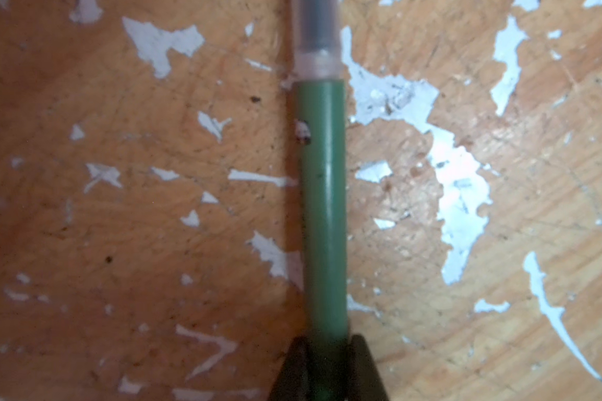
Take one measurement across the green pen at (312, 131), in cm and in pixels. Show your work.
Actual span: about 1.1 cm
Edge pixels: (295, 133), (344, 130)
Span in the image = sqrt((344 - 295)^2 + (133 - 130)^2) = 49 px
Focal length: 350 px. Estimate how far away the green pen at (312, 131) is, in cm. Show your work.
Depth = focal length * actual span / span in the image = 350 * 1.1 / 49 = 7.9 cm
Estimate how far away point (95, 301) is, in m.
0.088
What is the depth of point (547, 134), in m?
0.096
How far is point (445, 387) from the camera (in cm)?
10.5
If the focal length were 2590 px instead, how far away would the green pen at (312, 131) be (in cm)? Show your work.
Depth = focal length * actual span / span in the image = 2590 * 1.1 / 49 = 58.1 cm
